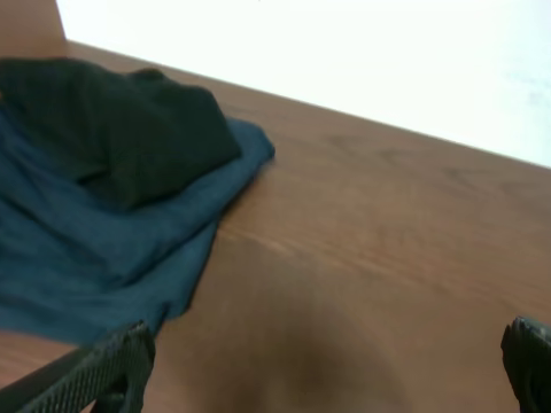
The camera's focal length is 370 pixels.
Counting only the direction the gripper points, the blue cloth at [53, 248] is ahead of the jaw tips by 19.7 centimeters.
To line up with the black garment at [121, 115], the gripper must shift left.
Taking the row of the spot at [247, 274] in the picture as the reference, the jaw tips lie below it.
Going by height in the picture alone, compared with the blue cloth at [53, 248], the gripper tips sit lower.
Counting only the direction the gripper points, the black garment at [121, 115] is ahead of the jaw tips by 27.5 centimeters.
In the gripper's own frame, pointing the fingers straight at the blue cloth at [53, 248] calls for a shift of 23.7 centimeters to the left and 9.9 centimeters down.
